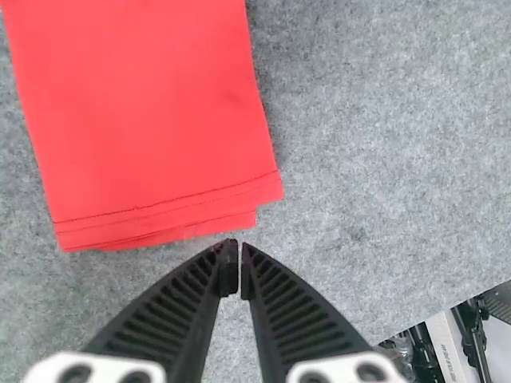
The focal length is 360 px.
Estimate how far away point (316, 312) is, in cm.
9.5
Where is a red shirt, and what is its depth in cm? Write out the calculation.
Position in the image: (144, 112)
Endpoints: (29, 133), (257, 87)
Size in pixels = √((257 - 29)² + (133 - 87)²) = 233 px
True size ≈ 14.6 cm
Depth = focal length · true size / size in pixels = 360 · 14.6 / 233 = 22.6 cm
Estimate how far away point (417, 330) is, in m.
1.20
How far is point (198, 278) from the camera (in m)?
0.11
